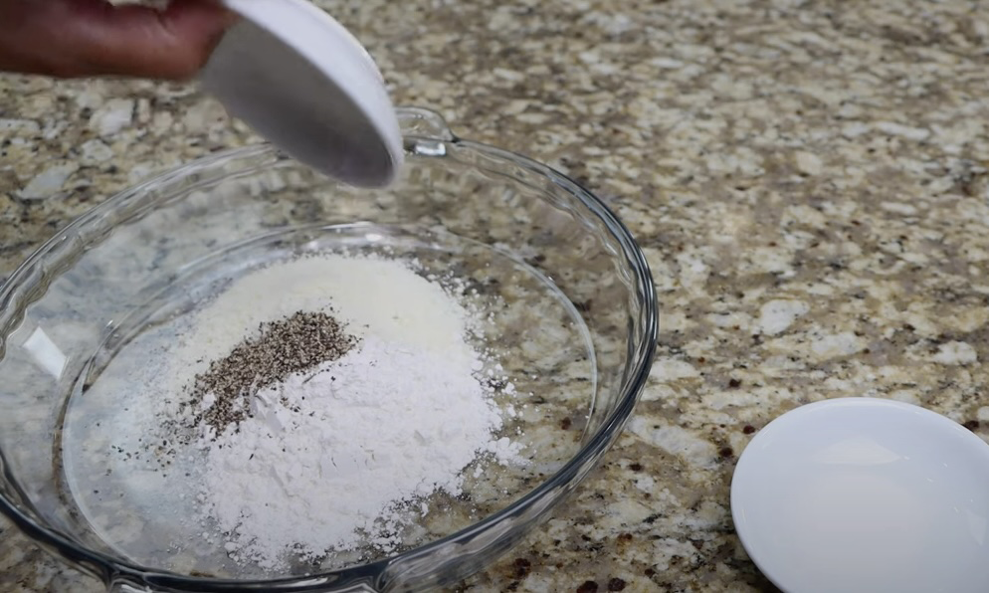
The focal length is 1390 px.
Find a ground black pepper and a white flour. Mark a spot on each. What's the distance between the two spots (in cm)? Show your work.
Ground black pepper: pixel (267, 365), depth: about 52.0 cm
White flour: pixel (345, 414), depth: about 49.9 cm
Gap across the image: about 3.6 cm
Depth gap = 52.0 - 49.9 = 2.1 cm
Distance = sqrt(gap across the image^2 + depth gap^2) = sqrt(3.6^2 + 2.1^2) = 4.2 cm
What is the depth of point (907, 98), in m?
0.683
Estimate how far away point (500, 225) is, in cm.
59.7
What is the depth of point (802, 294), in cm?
56.6
